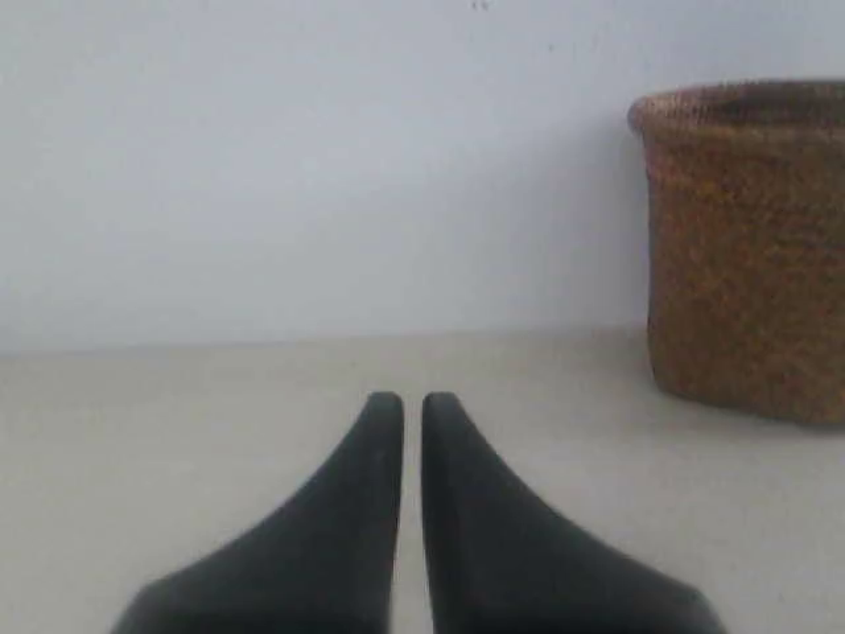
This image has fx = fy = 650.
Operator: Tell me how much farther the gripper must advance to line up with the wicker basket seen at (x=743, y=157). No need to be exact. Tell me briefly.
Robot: About 32 centimetres.
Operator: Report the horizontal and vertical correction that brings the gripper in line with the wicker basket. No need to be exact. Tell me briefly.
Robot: That's 21 centimetres right and 0 centimetres up.
